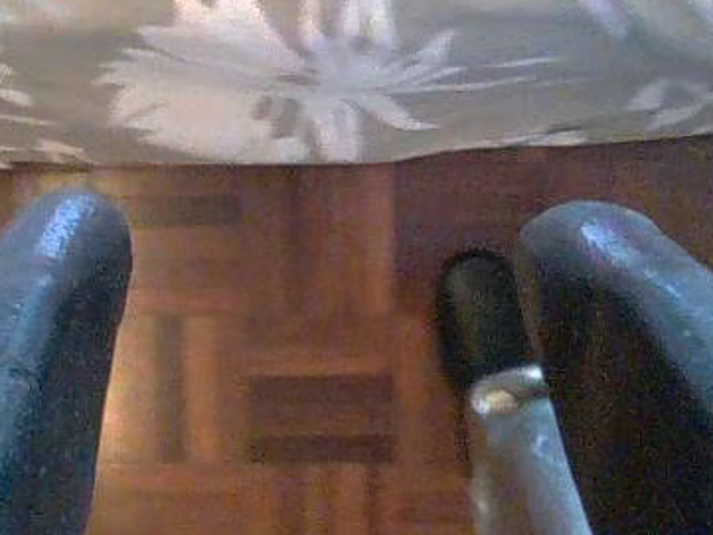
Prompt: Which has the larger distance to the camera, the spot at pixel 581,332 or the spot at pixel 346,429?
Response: The spot at pixel 346,429.

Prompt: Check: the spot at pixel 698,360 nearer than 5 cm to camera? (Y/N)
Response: N.

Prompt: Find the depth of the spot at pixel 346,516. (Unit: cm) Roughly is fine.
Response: Approximately 73 cm.

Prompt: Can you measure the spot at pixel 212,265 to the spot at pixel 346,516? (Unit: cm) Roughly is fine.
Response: Approximately 25 cm.

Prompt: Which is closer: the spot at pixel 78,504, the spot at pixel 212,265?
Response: The spot at pixel 78,504.

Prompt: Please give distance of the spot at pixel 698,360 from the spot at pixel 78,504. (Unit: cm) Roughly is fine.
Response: Approximately 6 cm.

